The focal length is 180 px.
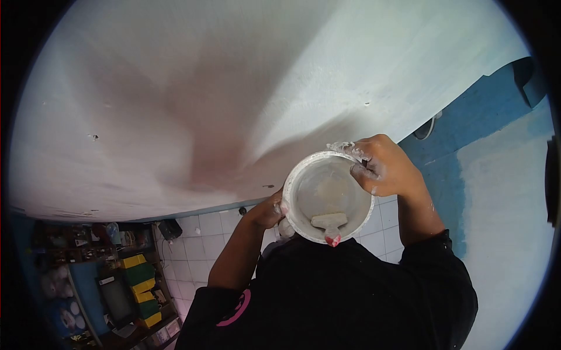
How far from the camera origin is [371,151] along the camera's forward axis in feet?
0.683

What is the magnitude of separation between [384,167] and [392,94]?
12.4cm

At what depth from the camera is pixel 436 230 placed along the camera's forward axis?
0.237 meters

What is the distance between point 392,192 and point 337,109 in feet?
0.484

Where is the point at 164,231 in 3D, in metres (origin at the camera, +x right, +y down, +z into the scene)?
(-1.459, 0.602, 1.758)

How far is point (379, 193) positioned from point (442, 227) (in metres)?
0.192

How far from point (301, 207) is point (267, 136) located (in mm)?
184

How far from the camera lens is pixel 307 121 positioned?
0.919 feet

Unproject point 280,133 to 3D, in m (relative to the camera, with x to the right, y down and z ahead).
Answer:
(-0.007, -0.085, 0.309)

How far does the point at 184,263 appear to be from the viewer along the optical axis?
1.879 meters

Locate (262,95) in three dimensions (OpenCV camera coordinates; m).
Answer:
(-0.025, -0.099, 0.189)

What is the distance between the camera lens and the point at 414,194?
205 millimetres

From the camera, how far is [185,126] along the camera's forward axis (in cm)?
20.0

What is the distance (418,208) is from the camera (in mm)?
218

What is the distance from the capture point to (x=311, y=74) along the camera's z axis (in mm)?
167

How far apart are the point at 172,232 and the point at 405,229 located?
2.217 m

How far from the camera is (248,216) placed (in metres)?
0.321
